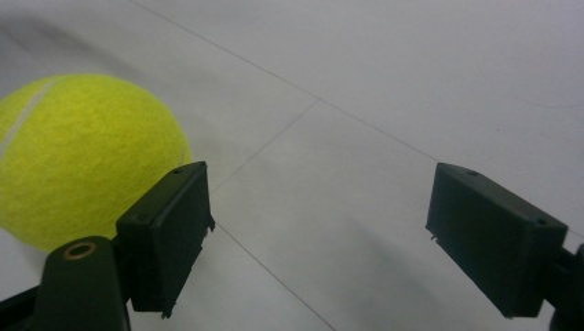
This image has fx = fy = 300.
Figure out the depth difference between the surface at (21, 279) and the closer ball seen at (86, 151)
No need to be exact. 0.04 meters
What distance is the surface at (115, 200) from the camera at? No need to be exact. 0.09 meters
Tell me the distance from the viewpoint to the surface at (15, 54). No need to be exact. 0.22 meters
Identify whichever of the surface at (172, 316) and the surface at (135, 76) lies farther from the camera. the surface at (135, 76)
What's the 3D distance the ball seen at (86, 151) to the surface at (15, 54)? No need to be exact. 0.22 meters
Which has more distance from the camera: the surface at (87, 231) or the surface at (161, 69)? the surface at (161, 69)
